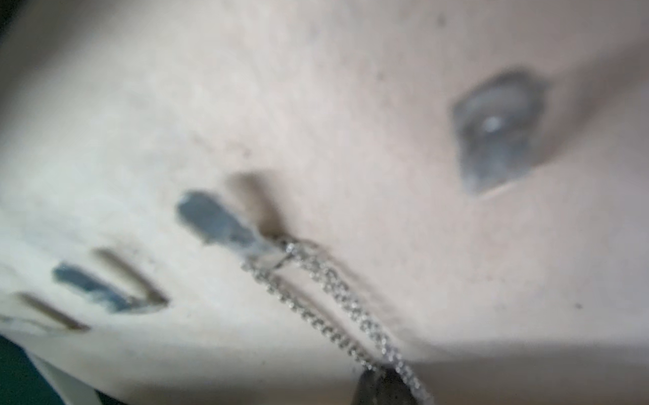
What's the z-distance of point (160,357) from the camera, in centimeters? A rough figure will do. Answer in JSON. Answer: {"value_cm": 11}
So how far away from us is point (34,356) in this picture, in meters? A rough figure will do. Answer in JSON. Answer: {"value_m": 0.13}
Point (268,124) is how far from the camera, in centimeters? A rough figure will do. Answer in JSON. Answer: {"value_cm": 5}
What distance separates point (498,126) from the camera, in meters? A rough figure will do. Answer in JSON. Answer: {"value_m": 0.04}
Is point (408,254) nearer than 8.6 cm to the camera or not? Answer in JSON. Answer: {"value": true}
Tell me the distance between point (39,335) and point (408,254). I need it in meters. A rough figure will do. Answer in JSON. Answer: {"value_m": 0.12}
